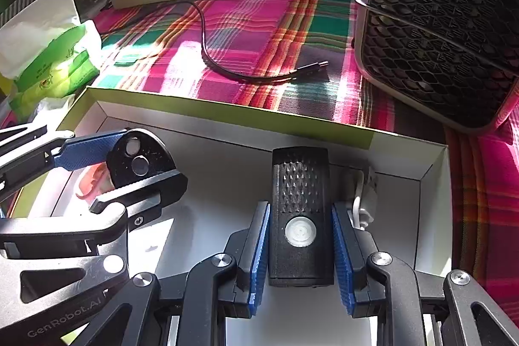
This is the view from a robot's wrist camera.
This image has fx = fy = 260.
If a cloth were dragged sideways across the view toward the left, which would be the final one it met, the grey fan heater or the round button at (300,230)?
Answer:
The round button.
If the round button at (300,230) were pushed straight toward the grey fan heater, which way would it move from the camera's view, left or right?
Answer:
Right.
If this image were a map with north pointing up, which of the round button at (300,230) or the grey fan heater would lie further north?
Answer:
The grey fan heater.
